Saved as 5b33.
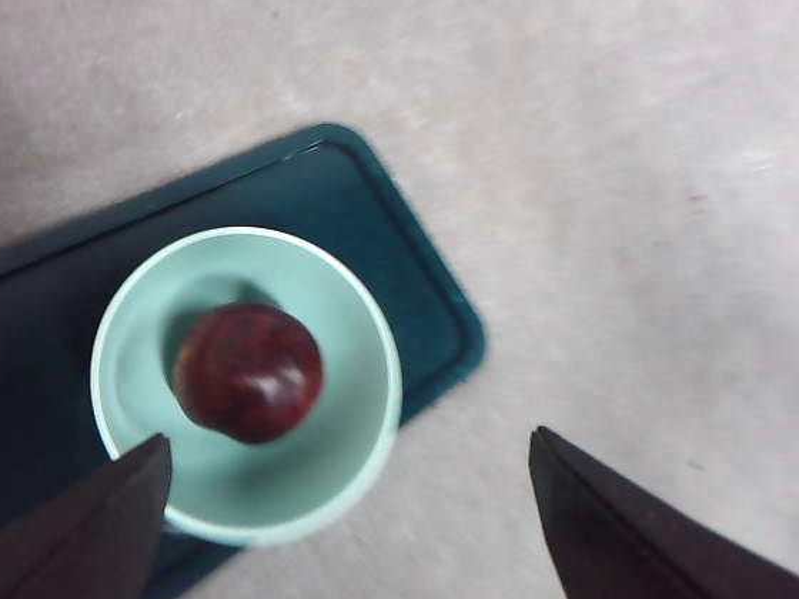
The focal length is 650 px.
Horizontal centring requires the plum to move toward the right.
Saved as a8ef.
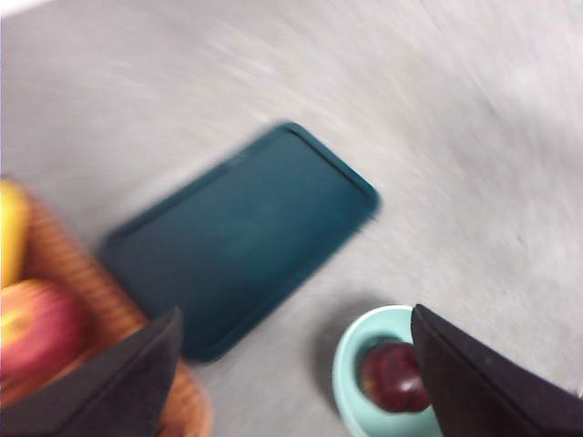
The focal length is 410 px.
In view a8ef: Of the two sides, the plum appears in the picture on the right.
